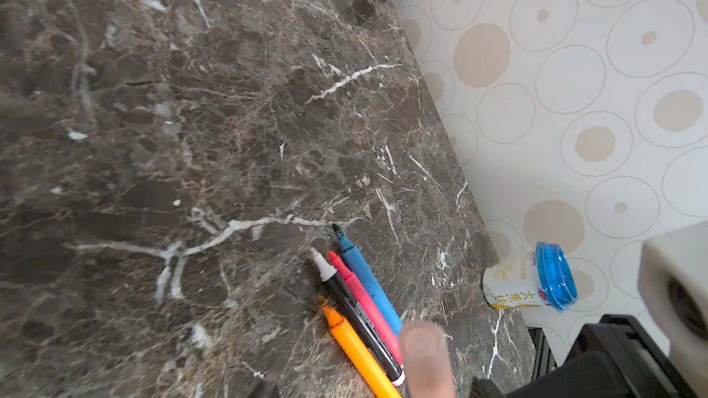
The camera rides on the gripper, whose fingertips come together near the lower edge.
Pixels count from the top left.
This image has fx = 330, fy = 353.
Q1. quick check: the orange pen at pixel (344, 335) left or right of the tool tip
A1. left

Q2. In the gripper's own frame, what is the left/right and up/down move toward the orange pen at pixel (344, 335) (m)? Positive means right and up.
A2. [-0.024, -0.113]

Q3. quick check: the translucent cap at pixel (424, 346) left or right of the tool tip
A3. right

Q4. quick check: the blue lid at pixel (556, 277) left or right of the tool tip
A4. right

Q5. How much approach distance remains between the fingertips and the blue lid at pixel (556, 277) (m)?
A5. 0.304

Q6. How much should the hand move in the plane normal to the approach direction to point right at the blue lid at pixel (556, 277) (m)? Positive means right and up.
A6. [0.248, -0.196]

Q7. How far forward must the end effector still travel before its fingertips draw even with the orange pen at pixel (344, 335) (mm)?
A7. 128

